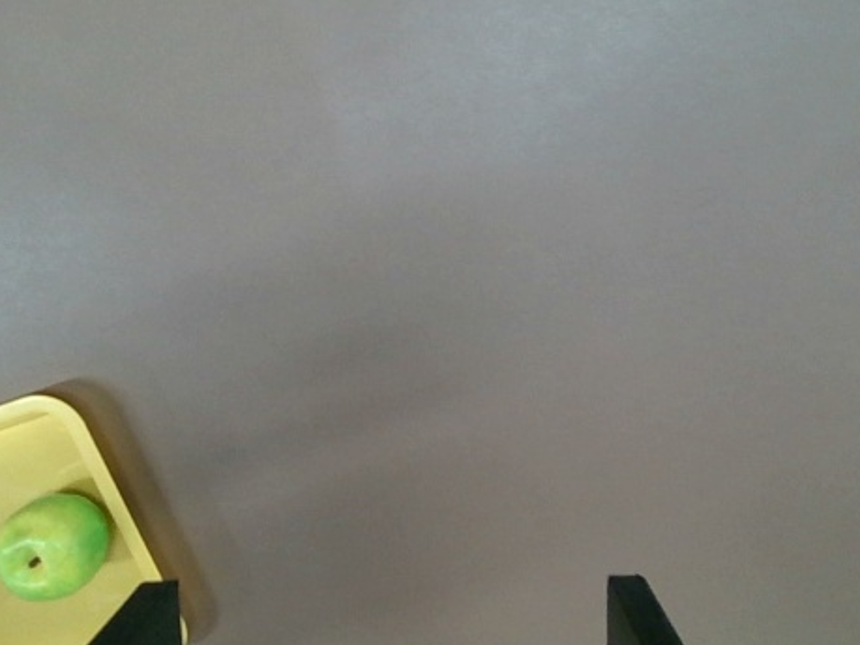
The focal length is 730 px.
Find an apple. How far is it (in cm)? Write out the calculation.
Position in the image: (53, 544)
Edge pixels: (52, 494), (52, 599)
Size in pixels = 599 - 494 = 105 px
Actual size ≈ 8.2 cm
Distance = focal length × actual size / size in pixels = 730 × 8.2 / 105 = 57.0 cm
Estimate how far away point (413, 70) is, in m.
0.532
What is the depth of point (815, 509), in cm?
61.9
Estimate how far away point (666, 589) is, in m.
0.641
